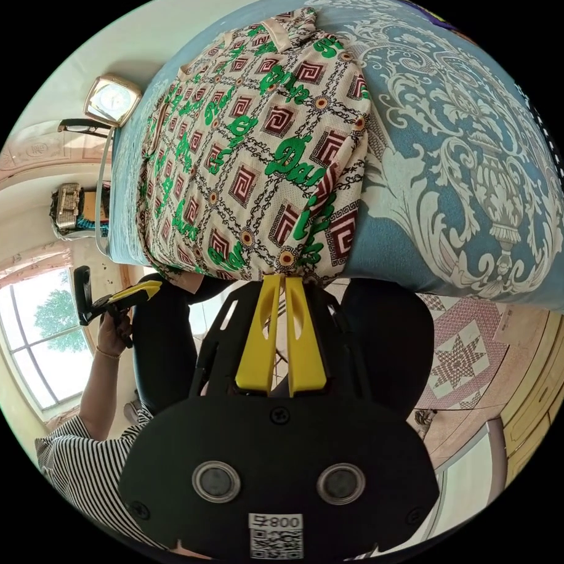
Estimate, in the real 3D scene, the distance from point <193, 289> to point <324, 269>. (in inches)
17.3 inches.
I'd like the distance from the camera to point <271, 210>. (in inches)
7.7 inches.
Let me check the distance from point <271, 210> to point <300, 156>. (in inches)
2.9 inches.
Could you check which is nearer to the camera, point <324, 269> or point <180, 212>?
Point <324, 269>.
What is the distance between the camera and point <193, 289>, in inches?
19.2 inches.
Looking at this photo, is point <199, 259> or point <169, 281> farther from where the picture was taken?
Point <169, 281>.
